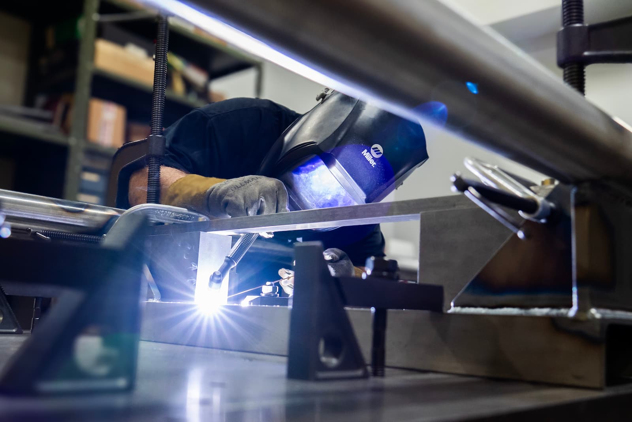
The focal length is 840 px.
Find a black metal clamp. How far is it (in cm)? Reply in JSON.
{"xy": [331, 319], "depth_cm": 87.5}
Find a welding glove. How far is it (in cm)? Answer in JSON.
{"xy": [228, 196], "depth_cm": 144.5}
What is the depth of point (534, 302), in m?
0.980
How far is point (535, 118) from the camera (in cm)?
85.4
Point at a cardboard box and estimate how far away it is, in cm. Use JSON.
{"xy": [123, 62], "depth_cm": 288.0}
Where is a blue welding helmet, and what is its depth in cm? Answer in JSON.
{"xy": [345, 154], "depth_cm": 142.9}
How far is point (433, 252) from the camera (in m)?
1.046
